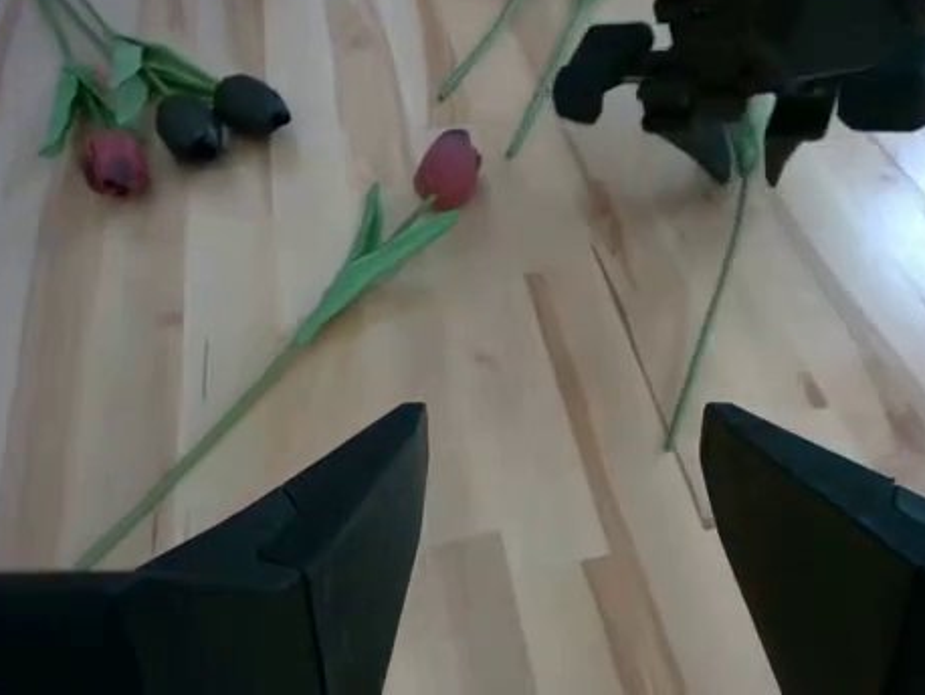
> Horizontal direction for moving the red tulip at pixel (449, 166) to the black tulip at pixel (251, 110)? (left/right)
left
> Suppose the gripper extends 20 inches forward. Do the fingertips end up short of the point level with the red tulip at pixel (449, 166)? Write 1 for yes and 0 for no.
0
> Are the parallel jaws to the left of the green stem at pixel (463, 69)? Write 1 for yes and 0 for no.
0
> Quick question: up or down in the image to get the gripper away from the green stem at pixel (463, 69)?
down
